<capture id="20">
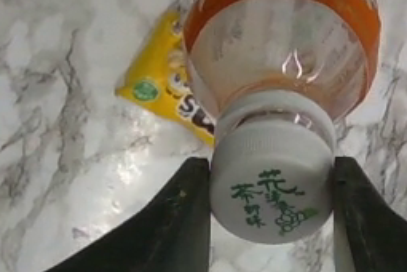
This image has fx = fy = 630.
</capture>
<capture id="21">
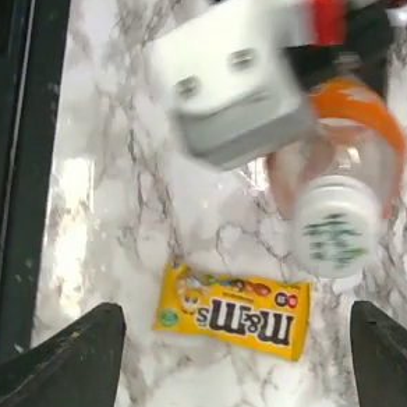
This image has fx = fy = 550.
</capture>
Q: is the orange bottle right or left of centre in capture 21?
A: right
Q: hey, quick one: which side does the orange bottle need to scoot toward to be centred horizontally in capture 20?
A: left
